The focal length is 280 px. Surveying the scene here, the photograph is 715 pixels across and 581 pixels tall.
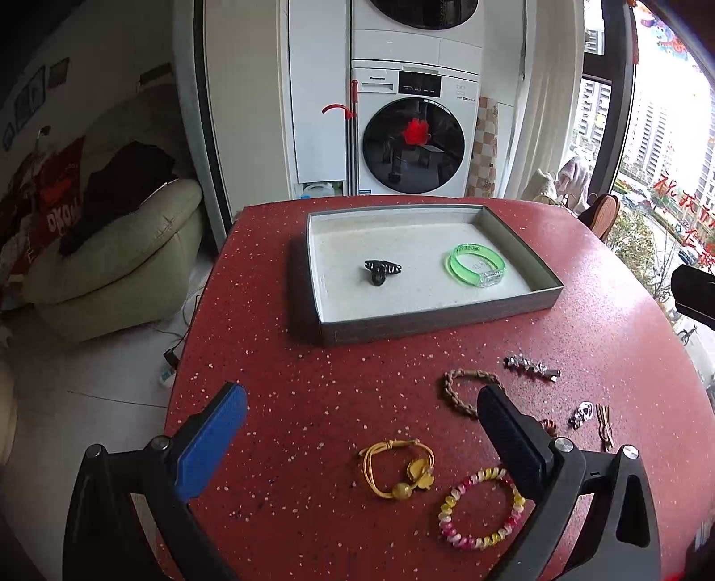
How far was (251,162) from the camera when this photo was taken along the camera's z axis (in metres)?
0.846

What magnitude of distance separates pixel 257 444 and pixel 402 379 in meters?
0.135

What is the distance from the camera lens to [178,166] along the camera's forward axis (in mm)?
938

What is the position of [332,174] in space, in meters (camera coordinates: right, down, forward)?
(-0.137, -0.638, 1.223)

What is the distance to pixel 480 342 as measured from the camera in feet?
0.852

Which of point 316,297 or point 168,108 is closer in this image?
point 316,297

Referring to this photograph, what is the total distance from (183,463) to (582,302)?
444mm

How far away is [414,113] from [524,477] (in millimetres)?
1318

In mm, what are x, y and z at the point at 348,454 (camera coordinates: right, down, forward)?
(-9, 113, 187)

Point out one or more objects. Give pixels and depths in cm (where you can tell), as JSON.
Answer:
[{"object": "braided brown bracelet", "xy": [467, 391]}, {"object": "grey tray", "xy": [429, 322], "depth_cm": 25.5}, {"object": "green bangle", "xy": [476, 264]}, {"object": "pink-and-yellow bead bracelet", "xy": [481, 514]}, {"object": "black hair clip", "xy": [381, 271], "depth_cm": 31.0}, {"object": "yellow hair tie", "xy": [398, 467]}]

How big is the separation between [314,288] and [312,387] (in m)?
0.093

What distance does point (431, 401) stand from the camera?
218mm

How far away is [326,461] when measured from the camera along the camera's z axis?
0.601 feet

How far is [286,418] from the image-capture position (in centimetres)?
20.8

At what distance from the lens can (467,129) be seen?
3.466 feet

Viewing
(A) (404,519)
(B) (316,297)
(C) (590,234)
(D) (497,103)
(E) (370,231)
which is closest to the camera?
(A) (404,519)

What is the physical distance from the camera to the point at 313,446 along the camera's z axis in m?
0.192

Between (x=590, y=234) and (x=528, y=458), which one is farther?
(x=590, y=234)
